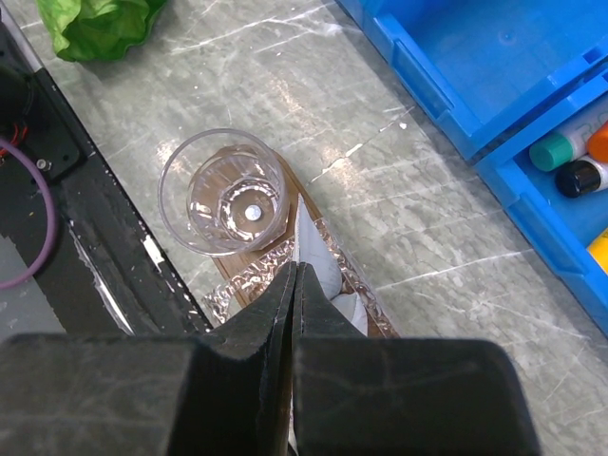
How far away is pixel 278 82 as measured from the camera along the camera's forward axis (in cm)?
36.8

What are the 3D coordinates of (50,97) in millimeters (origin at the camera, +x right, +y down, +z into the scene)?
(-272, -134, 386)

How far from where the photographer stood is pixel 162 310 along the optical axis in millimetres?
351

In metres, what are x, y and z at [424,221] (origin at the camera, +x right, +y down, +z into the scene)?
(0.103, -0.004, 0.340)

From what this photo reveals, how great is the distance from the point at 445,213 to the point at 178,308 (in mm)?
263

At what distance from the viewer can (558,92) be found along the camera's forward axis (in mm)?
241

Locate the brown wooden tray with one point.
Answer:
(228, 271)

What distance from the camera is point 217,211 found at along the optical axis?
0.318 m

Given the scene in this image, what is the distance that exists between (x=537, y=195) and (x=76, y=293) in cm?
41.5

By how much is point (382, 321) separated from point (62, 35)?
1.191 ft

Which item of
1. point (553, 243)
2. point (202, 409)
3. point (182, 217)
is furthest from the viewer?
point (553, 243)

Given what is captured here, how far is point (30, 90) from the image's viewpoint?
37.5 centimetres

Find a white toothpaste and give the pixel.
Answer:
[320, 255]

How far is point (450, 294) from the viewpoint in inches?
13.02

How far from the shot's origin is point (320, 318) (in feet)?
0.293

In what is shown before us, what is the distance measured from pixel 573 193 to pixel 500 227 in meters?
0.062

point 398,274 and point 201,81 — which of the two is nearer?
point 398,274

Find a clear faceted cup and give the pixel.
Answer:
(239, 201)

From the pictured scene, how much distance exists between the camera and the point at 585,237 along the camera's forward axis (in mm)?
321

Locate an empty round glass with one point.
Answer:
(223, 189)

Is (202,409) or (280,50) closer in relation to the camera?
(202,409)
